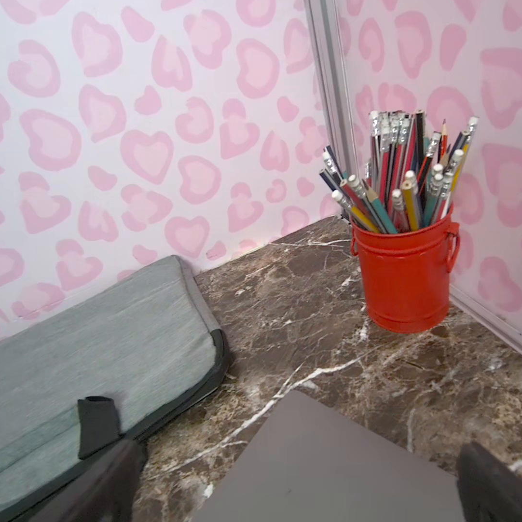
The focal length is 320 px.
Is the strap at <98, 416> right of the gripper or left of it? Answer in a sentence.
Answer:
Horizontally, the strap at <98, 416> is offset from the gripper to the left.
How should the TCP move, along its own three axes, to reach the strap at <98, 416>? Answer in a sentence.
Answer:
Using the gripper's own axes, the move from the fingertips to the strap at <98, 416> is 7.6 inches to the left, 6.5 inches down and 6.2 inches forward.
